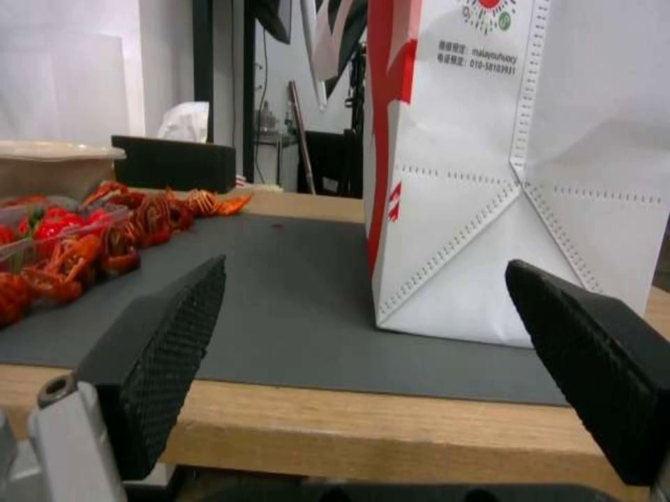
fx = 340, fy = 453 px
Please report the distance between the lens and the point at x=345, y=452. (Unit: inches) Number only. 7
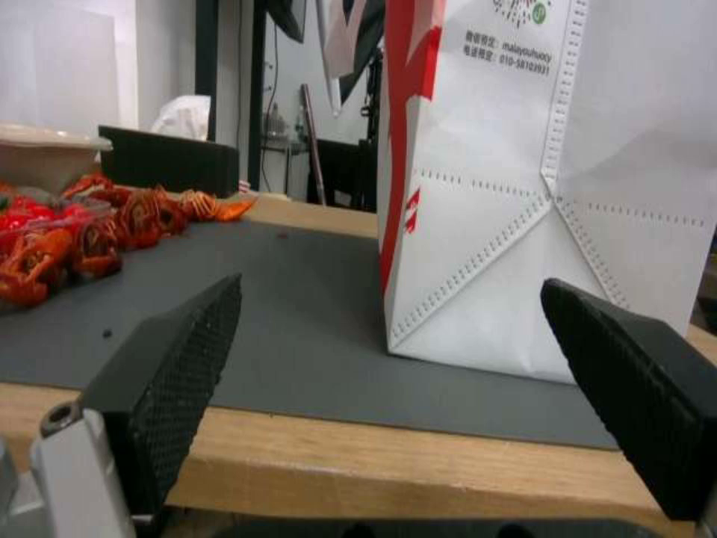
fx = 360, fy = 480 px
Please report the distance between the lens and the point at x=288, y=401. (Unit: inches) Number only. 8
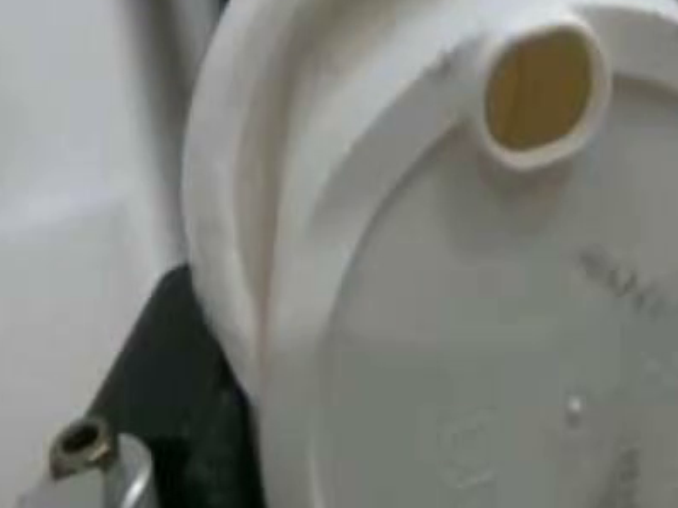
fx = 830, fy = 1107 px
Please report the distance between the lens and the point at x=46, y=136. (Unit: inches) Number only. 24
